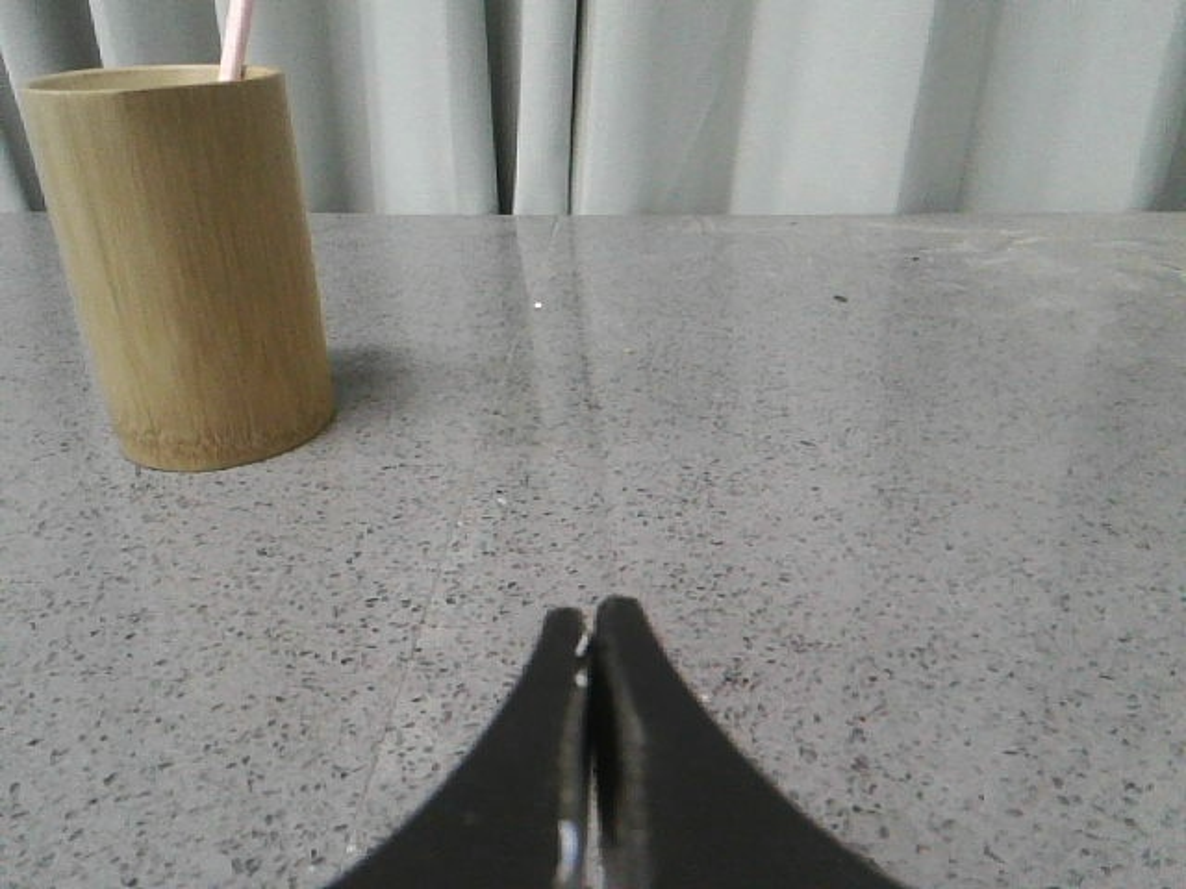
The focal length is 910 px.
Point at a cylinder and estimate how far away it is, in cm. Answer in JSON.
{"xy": [184, 258], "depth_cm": 29.1}
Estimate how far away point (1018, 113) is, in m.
0.641
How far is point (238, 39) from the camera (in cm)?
32.9
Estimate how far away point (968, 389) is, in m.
0.382
